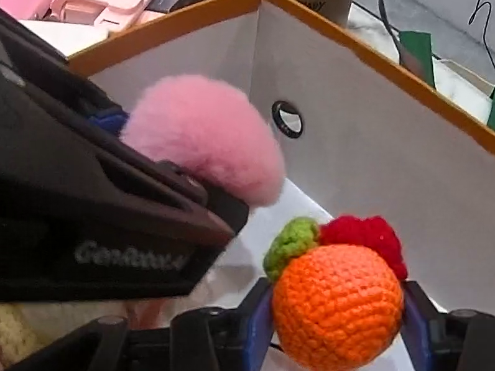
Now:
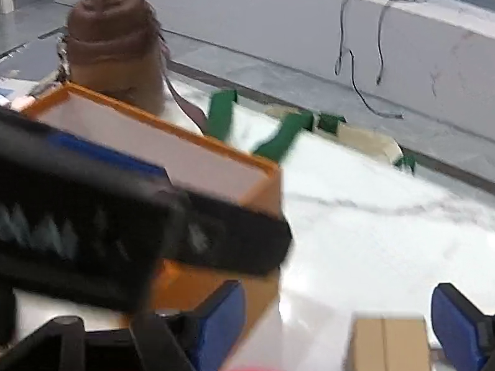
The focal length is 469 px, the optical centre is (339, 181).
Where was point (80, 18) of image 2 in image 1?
out of view
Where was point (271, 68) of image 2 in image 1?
out of view
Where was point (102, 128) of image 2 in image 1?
[308, 71]
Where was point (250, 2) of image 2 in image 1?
out of view
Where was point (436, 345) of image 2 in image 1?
out of view
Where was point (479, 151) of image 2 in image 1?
out of view
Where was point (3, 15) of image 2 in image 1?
out of view
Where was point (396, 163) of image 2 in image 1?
out of view
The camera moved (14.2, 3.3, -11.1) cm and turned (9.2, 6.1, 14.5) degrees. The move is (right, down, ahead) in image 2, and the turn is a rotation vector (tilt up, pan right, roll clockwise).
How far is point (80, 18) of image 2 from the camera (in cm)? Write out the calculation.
Match in image 1: out of view, so can't triangulate
Depth by eye ≈ 40.6 cm
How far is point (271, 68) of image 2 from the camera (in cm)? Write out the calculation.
Match in image 1: out of view, so can't triangulate
Depth by eye ≈ 156.6 cm
